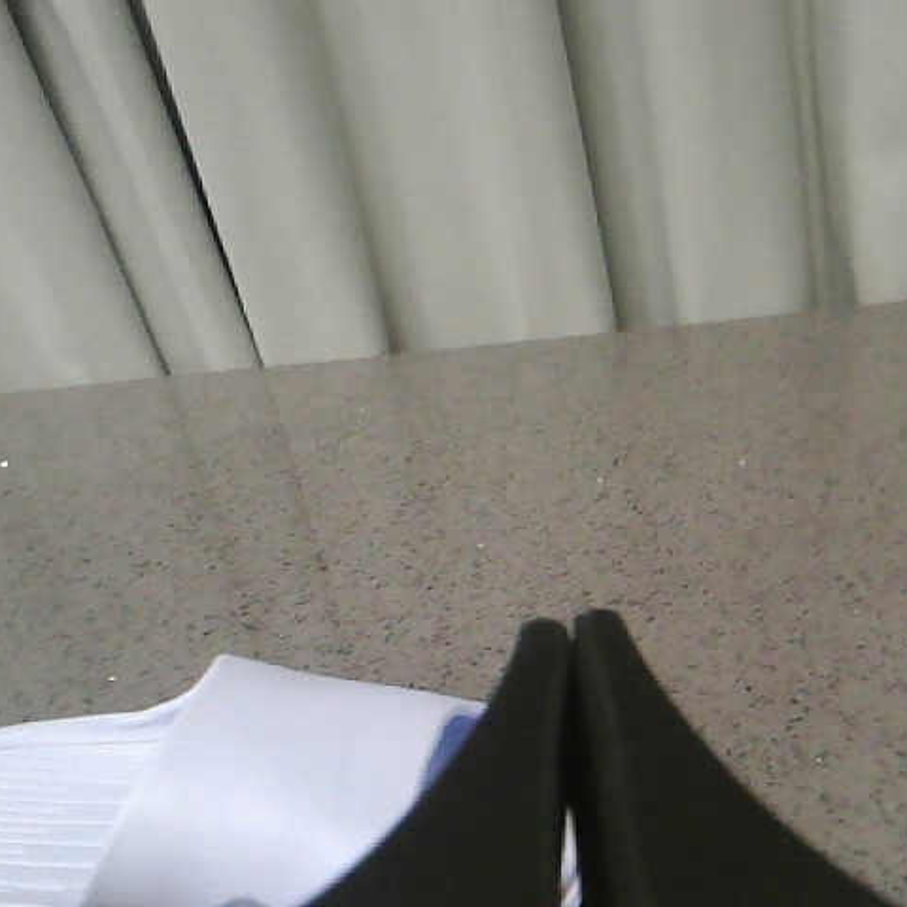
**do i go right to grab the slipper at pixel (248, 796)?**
no

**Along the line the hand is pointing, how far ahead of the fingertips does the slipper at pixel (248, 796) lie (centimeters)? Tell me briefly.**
About 10.6 centimeters along the axis.

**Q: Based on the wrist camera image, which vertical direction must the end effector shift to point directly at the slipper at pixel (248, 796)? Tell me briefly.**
Down from the camera's view.

